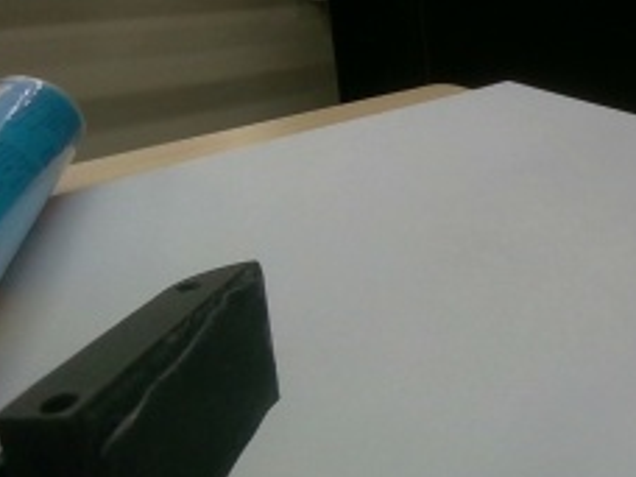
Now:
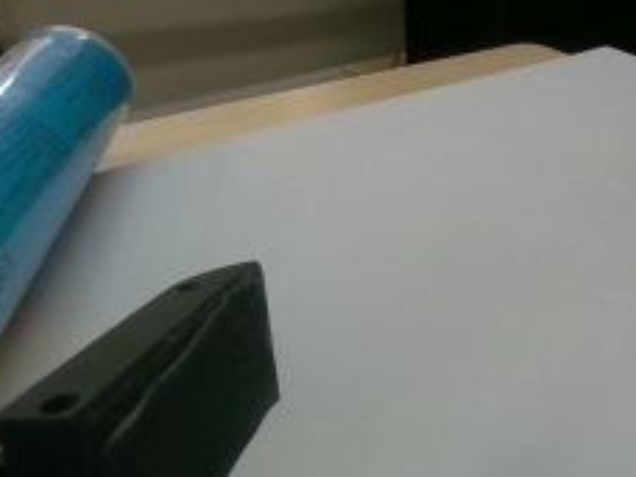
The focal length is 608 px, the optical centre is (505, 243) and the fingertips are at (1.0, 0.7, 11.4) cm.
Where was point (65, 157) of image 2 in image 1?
[31, 174]
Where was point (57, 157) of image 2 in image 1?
[25, 173]
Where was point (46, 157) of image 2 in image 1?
[16, 171]
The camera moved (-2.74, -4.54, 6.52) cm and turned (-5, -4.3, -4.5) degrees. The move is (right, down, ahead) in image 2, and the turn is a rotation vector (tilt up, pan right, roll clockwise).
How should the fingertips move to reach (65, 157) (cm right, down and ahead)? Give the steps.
Match in image 1: (31, 174)
Lens distortion: small
Corrected for the turn = (31, 174) rotated by (5, 4.3, 4.5) degrees = (102, 91)
Shift in y = 91 - 157 = -66 px
Pixels from centre = 91 - 243 = -152 px
Depth = (focal length * move down - pixels from centre * move ahead) / shift = (608 * (-4.54) - (-152) * 6.52) / (-66) = (-2760.32 - (-991.04)) / (-66) = -1769.28 / (-66) = 26.8 cm
Right of the camera ≈ -19.6 cm
Down from the camera ≈ -3.8 cm
Offset = (right, down, depth) - fingertips = (-19.6, -3.8, 26.8) - (1.0, 0.7, 11.4) = (-20.6, -4.5, 15.4) cm
Between the fingers? no
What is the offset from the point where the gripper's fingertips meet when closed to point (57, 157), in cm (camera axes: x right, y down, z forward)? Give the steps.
Match in image 1: (25, 173)
Lens distortion: small
Corrected for the turn = (25, 173) rotated by (5, 4.3, 4.5) degrees = (97, 89)
Shift in y = 89 - 157 = -68 px
Pixels from centre = 89 - 243 = -154 px
Depth = (focal length * move down - pixels from centre * move ahead) / shift = (608 * (-4.54) - (-154) * 6.52) / (-68) = (-2760.32 - (-1004.08)) / (-68) = -1756.24 / (-68) = 25.8 cm
Right of the camera ≈ -19.2 cm
Down from the camera ≈ -3.7 cm
Offset = (right, down, depth) - fingertips = (-19.2, -3.7, 25.8) - (1.0, 0.7, 11.4) = (-20.2, -4.4, 14.4) cm
Between the fingers? no
